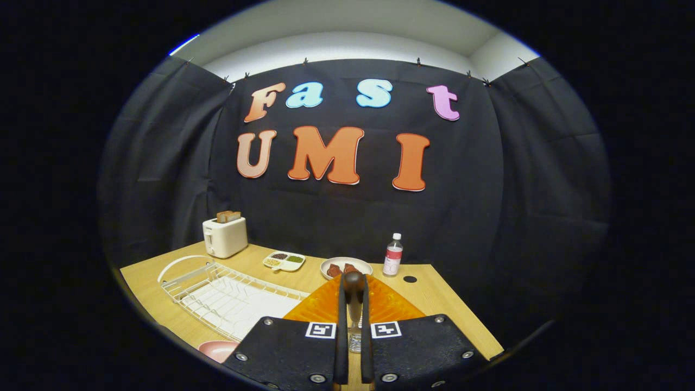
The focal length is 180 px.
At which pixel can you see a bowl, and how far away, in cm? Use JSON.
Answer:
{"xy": [345, 267], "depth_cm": 62.8}

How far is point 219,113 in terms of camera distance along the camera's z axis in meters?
0.825

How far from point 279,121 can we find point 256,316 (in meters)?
0.988

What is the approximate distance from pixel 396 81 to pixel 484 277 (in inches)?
50.23

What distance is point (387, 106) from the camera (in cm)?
73.9

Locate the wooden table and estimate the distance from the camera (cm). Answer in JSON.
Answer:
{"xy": [261, 266], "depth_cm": 56.8}

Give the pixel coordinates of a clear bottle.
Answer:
[393,256]

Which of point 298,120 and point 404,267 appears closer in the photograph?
point 404,267

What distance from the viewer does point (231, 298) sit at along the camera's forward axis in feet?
1.054

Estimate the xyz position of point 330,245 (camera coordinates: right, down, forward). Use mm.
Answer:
(-107, 230, 811)

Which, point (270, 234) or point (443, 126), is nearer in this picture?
point (443, 126)

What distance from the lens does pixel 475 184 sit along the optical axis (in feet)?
2.303

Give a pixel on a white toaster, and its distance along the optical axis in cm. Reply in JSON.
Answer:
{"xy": [225, 237], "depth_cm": 54.3}

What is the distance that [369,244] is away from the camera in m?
0.787

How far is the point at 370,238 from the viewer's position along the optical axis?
0.785 meters

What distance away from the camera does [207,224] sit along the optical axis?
512 mm

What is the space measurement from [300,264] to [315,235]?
22.0 cm

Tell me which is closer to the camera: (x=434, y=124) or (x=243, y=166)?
(x=434, y=124)

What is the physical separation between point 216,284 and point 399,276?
0.628 m

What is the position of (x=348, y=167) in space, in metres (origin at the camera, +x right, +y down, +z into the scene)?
(-0.019, -0.179, 0.779)

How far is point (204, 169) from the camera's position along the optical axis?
82.5 centimetres
